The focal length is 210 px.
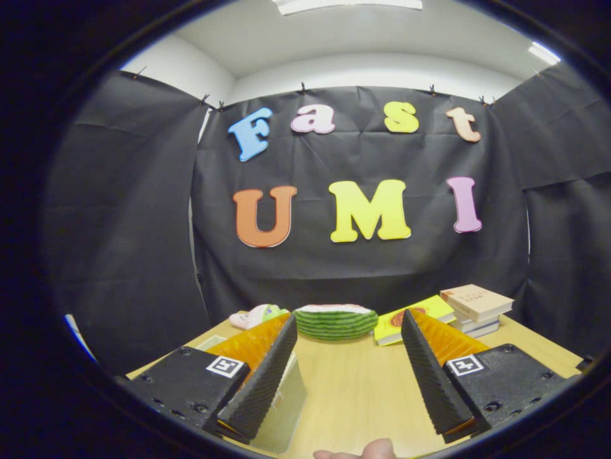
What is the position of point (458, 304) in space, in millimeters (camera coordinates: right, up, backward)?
(489, -290, -491)

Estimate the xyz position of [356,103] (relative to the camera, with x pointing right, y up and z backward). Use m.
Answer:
(0.223, 0.760, -0.855)

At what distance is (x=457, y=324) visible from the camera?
1.416 feet

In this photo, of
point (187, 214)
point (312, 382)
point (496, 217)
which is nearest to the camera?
point (312, 382)

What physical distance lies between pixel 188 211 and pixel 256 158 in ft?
1.632

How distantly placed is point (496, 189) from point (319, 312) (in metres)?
1.025

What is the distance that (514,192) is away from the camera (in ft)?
1.964

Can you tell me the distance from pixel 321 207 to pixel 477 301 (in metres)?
0.748

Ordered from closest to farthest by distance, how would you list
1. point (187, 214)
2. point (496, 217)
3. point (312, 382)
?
point (312, 382), point (496, 217), point (187, 214)

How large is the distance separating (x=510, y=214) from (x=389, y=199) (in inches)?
26.15

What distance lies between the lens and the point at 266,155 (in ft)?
3.150

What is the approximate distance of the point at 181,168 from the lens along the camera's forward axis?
906 millimetres

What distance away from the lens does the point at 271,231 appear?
936mm

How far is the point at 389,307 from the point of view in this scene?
2.615 ft

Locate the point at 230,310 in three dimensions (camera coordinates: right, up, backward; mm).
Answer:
(-428, -485, -973)

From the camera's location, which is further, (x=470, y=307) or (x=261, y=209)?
(x=261, y=209)

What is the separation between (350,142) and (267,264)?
0.749 m

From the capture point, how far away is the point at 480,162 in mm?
666

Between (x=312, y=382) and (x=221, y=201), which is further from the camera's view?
(x=221, y=201)

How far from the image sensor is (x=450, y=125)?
2.356ft

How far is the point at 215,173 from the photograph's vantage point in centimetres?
101.0

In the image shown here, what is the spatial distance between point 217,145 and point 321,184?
708 millimetres
